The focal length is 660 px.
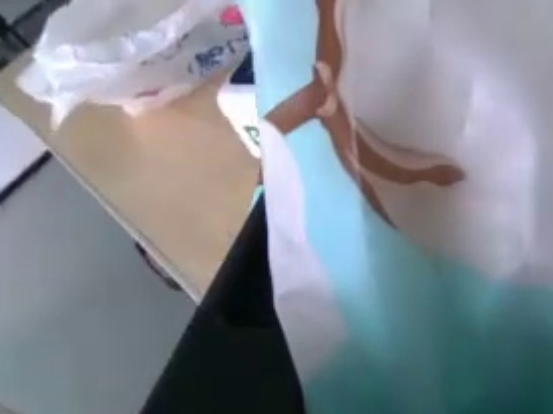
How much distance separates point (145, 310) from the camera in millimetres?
2385

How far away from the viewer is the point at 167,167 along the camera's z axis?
0.57 m

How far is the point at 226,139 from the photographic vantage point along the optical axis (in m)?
0.54

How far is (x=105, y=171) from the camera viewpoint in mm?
656

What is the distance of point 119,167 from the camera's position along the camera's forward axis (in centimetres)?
63.7

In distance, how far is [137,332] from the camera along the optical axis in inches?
91.75

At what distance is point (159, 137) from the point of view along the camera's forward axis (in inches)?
24.95

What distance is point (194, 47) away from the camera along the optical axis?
627mm
